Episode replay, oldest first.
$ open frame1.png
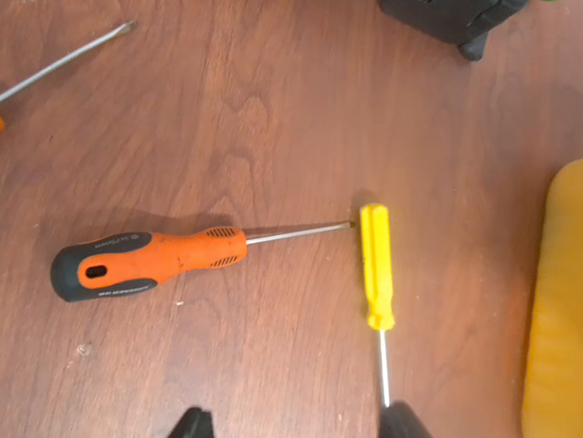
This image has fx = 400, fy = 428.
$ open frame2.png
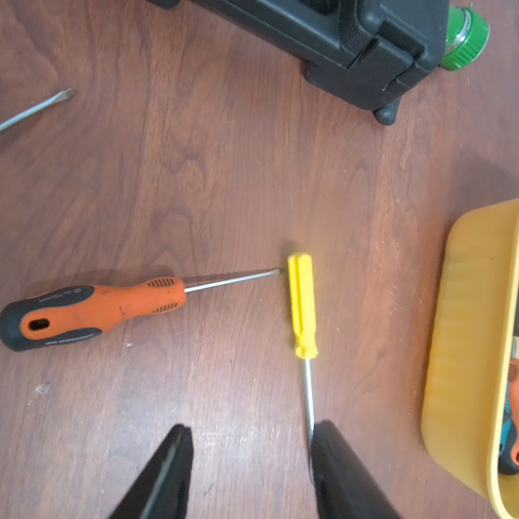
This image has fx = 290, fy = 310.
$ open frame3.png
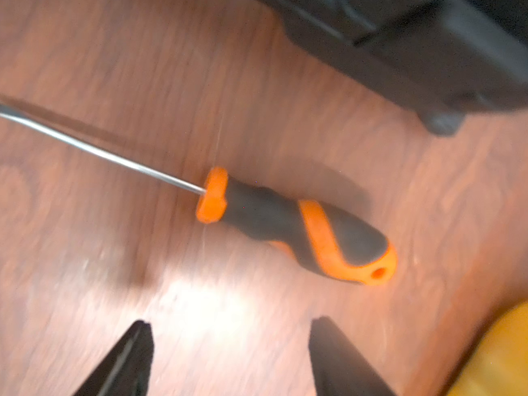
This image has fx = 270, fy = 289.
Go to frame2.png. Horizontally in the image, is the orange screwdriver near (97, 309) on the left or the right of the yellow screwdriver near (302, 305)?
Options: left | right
left
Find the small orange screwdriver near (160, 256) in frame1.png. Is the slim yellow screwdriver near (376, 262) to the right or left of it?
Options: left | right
right
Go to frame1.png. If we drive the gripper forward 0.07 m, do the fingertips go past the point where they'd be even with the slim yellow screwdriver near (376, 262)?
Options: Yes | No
No
